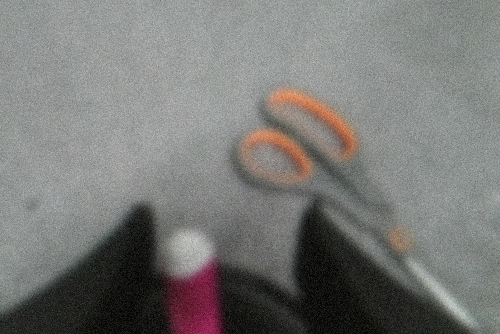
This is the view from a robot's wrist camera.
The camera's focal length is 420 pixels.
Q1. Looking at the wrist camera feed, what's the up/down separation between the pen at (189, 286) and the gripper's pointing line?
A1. Roughly 1.6 centimetres down.

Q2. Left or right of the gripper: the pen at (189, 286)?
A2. The answer is left.

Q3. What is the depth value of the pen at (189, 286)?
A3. It's 12.0 centimetres away.

